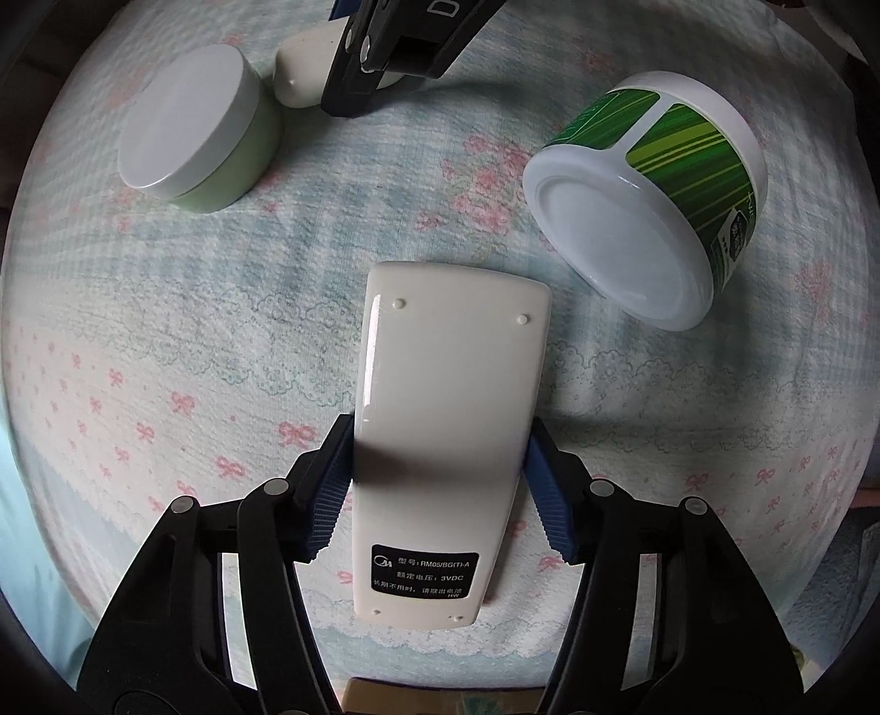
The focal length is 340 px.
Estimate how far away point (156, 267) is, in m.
0.12
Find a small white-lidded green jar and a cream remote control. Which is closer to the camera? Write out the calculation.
Small white-lidded green jar: at (199, 135), depth ≈ 7.5 cm
Cream remote control: at (454, 341), depth ≈ 10.3 cm
Depths: 7.5 < 10.3
Closer to the camera: small white-lidded green jar
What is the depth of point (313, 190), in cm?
11.4
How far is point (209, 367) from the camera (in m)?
0.12
